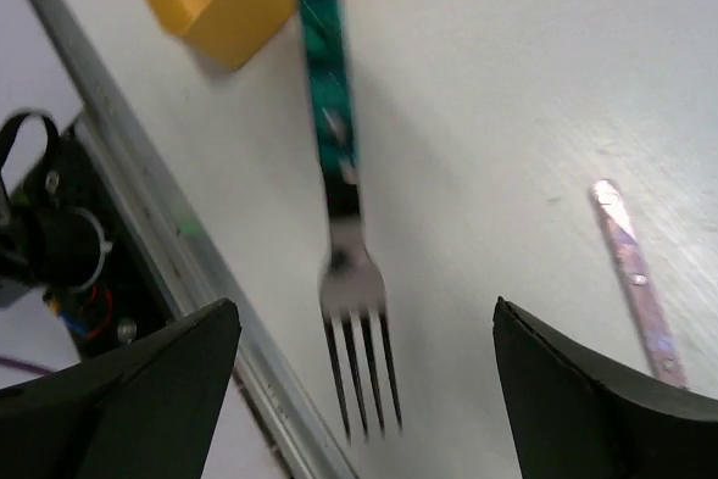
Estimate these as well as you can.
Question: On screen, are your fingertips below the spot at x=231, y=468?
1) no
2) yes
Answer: 1

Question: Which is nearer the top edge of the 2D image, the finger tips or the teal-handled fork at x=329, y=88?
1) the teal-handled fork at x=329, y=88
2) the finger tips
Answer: 1

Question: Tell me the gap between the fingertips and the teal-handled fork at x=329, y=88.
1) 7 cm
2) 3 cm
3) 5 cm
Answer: 1

